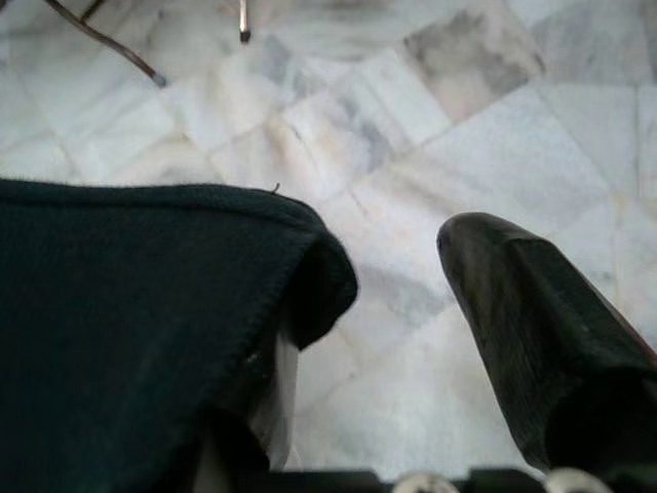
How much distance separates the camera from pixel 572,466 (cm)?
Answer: About 6.4 centimeters.
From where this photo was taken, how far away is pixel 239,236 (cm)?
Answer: Close to 7.1 centimeters.
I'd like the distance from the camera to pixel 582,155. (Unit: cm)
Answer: Looks like 84.2 centimeters.
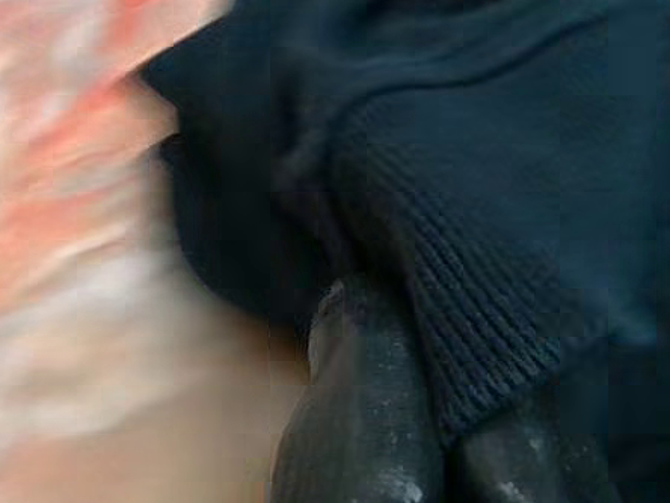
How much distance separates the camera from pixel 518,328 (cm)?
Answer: About 6.0 centimeters.
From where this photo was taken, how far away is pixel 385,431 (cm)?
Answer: Close to 5.7 centimeters.
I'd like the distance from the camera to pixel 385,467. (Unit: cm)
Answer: Looks like 5.5 centimeters.
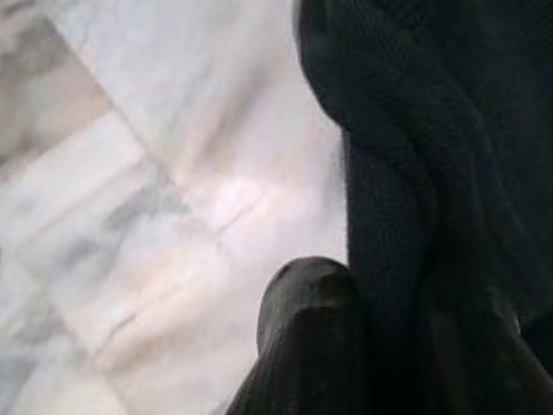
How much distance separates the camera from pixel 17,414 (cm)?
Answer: About 94.3 centimeters.
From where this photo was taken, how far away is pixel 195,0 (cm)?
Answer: Close to 98.1 centimeters.
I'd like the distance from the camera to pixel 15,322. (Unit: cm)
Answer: Looks like 97.9 centimeters.
